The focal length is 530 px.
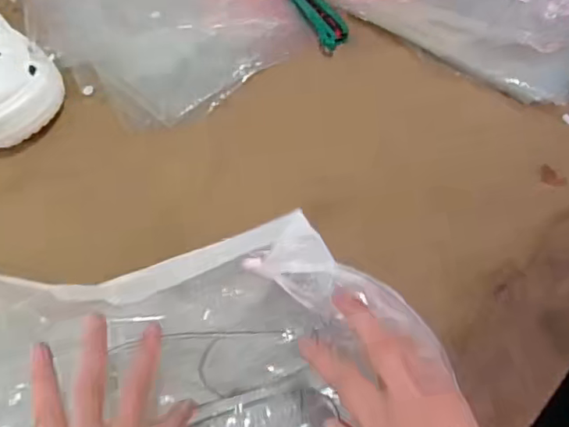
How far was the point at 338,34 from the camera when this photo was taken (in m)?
0.629

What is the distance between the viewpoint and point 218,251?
49.2 cm

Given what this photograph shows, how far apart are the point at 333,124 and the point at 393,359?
285 mm

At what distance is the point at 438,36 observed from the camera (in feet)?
1.842

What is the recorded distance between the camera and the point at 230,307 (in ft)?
1.588

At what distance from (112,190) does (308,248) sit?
25.8 cm

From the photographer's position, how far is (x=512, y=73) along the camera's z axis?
52.7 cm

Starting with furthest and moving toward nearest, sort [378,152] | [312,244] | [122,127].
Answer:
[122,127], [378,152], [312,244]

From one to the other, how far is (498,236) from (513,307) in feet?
0.219

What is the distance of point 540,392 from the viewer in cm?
41.7

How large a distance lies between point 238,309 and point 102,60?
0.358 m

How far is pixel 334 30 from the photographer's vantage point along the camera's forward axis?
0.627m

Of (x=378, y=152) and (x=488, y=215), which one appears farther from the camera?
(x=378, y=152)

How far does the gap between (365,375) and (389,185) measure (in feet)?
0.720

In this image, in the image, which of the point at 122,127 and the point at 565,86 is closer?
the point at 565,86

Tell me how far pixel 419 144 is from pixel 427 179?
0.123 feet

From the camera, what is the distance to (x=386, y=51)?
603 millimetres

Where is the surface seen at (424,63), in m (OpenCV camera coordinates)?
(0.162, -0.172, 0.580)

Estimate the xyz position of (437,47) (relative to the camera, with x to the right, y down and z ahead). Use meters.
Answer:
(0.174, -0.188, 0.568)

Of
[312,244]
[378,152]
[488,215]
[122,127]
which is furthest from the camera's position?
[122,127]

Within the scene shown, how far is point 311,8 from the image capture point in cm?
65.1

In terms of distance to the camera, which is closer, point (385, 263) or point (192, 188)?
point (385, 263)

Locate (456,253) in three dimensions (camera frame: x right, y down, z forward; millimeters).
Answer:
(163, 37, 489)
